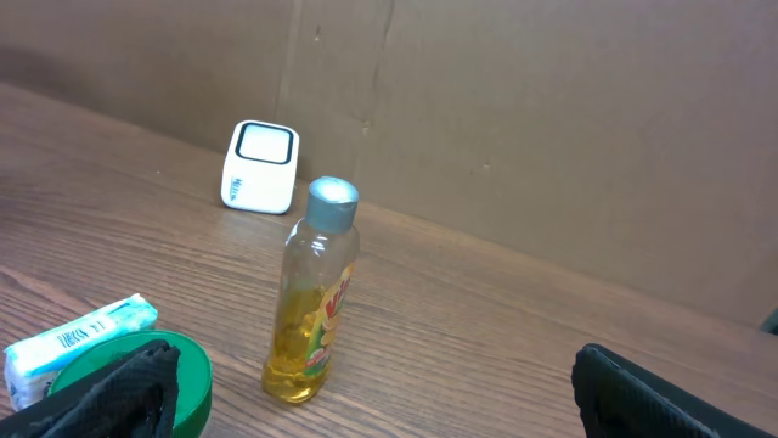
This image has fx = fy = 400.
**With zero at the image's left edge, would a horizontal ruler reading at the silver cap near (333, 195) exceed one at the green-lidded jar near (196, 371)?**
yes

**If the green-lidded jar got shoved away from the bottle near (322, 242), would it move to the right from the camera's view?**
no

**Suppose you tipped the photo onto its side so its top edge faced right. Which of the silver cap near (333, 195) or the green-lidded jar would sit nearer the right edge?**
the silver cap

